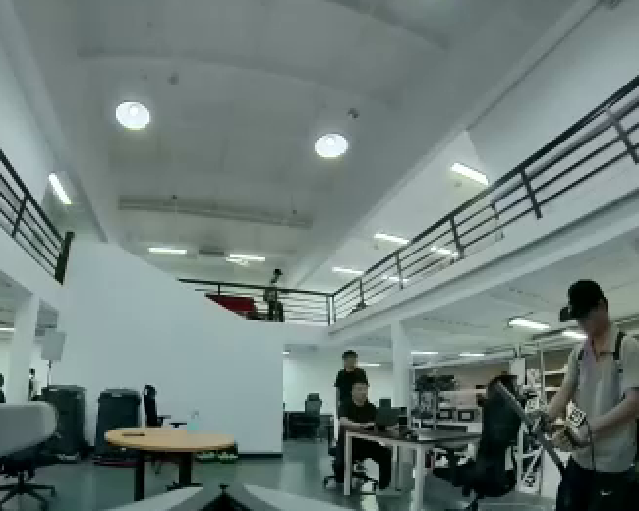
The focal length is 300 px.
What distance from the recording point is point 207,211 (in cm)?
725.2

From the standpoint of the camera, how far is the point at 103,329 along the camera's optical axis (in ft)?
11.735

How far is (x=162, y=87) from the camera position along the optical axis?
4.317m

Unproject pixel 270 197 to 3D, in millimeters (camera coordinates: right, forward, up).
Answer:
(-1127, 7228, 1405)

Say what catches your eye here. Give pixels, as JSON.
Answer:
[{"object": "standing person", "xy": [600, 437]}]

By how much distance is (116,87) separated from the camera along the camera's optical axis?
398.9cm

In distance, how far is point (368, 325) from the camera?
5506 millimetres

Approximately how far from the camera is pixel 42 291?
298.9 centimetres

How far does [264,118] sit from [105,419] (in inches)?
215.41

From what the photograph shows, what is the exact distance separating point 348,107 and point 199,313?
14.129 ft

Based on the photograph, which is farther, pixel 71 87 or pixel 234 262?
pixel 234 262

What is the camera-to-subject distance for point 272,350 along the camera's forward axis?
472.9 cm

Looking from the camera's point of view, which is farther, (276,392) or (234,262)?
(234,262)

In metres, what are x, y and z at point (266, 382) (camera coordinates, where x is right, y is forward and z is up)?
(-0.799, 4.437, -2.033)

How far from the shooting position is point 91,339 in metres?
3.430

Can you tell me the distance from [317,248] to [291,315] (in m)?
1.932

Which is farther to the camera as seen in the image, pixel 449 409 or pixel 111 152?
pixel 111 152

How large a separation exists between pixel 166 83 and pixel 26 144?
233.1 centimetres
